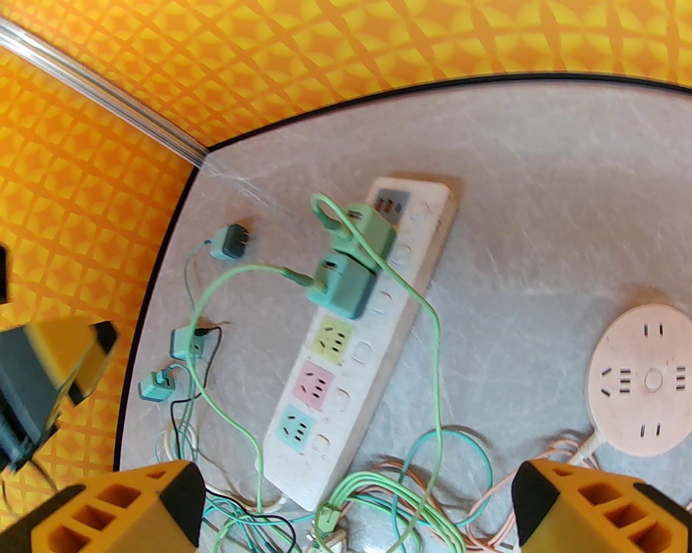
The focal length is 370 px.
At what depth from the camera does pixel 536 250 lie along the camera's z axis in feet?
0.849

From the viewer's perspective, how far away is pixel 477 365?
25.9 cm

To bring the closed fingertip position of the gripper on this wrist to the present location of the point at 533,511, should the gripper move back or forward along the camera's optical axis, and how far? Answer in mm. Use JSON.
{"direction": "back", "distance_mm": 17}

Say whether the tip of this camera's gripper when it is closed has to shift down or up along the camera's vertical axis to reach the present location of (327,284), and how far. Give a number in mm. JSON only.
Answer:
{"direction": "up", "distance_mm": 57}

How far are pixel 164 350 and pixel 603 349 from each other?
0.545 meters

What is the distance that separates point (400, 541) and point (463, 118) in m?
0.390

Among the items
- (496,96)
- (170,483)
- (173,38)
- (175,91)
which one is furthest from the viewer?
(175,91)

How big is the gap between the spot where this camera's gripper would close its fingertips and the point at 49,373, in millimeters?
150

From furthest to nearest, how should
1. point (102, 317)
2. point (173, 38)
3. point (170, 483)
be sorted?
point (102, 317) → point (173, 38) → point (170, 483)

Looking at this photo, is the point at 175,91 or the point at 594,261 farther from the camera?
the point at 175,91

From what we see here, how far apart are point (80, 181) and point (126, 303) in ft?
0.813

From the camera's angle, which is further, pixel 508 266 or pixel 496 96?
pixel 496 96

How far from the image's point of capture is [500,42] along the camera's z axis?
0.288m

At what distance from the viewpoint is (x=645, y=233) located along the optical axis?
0.207m

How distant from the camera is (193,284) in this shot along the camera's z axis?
500mm

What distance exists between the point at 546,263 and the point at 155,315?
1.839 feet

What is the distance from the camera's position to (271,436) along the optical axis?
0.305 metres

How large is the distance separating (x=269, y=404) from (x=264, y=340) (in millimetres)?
70

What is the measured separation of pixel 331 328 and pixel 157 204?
20.29 inches

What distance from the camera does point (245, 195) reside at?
497mm

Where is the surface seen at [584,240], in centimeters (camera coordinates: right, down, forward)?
(18.6, -4.4, 23.8)

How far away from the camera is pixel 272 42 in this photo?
0.367m

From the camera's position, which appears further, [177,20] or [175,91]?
[175,91]

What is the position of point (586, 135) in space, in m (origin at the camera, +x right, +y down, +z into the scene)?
(0.221, -0.150, 0.254)

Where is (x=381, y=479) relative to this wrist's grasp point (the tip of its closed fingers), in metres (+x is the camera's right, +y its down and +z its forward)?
(0.023, 0.091, 0.162)

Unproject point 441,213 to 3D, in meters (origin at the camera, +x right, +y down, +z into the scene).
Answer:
(0.076, -0.067, 0.284)

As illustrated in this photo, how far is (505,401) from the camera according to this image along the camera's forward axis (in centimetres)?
23.9
